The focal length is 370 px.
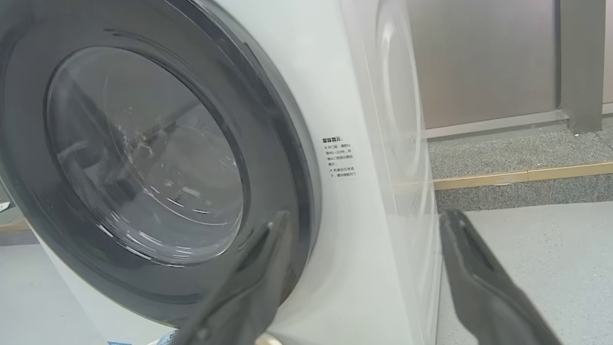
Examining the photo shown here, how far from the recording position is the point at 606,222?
0.842m

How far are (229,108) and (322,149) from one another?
4.15 inches

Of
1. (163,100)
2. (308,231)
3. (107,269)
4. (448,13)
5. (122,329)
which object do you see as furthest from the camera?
(448,13)

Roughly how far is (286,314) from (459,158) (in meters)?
0.794

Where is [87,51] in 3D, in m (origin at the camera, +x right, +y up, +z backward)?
(-0.261, 0.146, -0.483)

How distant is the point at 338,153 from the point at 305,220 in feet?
0.266

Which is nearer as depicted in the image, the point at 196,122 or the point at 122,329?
the point at 196,122

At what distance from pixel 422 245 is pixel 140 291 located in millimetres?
443

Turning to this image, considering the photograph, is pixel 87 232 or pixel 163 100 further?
pixel 87 232

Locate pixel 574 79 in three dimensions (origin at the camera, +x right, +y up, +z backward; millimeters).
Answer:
(823, 288, -1023)

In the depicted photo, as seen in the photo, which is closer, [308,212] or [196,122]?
[308,212]

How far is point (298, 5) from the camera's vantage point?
0.357 metres

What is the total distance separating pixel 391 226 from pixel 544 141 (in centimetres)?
91.0

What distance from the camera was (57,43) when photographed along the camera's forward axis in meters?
0.473

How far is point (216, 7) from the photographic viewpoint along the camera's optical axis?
15.24 inches

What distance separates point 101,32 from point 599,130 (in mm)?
1299

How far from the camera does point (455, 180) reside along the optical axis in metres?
1.017

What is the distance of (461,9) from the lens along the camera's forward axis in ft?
3.625

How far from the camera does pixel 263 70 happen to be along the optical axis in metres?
0.367

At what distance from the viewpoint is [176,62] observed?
413 mm

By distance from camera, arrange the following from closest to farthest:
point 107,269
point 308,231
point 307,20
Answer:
point 307,20 < point 308,231 < point 107,269

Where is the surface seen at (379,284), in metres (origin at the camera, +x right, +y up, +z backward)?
(0.092, -0.143, -0.463)

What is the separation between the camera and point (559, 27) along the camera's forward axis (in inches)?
40.85
